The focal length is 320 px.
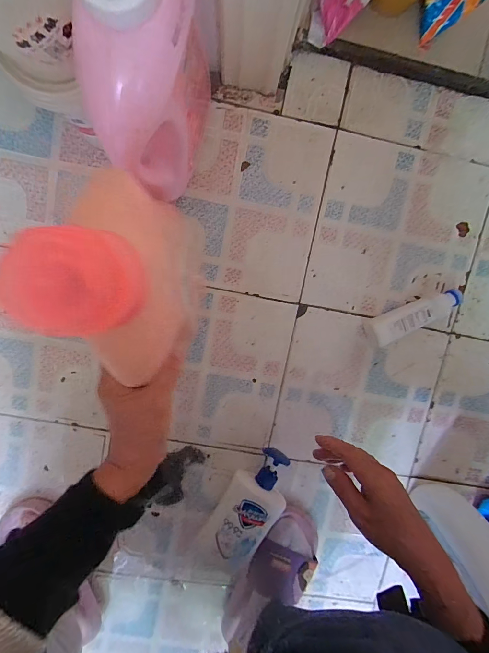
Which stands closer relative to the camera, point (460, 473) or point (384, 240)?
point (384, 240)

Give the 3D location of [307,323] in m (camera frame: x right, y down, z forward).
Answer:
(0.096, -0.005, 0.484)

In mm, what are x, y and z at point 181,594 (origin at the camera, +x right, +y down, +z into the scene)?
(-107, 455, 542)

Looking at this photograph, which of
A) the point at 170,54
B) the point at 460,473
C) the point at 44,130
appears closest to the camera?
the point at 170,54

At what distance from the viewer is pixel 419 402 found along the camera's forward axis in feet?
1.692

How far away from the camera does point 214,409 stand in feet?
1.627

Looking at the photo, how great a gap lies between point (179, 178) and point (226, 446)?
0.392 metres

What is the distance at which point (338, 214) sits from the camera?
467 mm

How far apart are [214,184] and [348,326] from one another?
0.941ft

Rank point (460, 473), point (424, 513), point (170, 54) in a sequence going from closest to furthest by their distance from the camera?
point (170, 54) < point (424, 513) < point (460, 473)

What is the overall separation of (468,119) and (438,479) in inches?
21.89

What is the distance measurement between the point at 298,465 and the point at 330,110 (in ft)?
1.755

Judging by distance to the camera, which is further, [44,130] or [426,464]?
[426,464]

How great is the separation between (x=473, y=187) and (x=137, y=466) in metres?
0.583

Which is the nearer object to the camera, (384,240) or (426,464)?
(384,240)

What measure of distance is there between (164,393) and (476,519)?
1.611ft

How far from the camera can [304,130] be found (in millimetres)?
453

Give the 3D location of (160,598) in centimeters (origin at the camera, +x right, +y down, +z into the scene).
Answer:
(-14.1, 45.8, 53.9)

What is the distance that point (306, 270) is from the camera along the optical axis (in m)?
0.475

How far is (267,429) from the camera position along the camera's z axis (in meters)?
0.505

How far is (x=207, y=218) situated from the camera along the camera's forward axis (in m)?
0.454

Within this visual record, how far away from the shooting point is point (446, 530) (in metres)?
0.457

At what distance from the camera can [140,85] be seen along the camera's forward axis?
263 millimetres
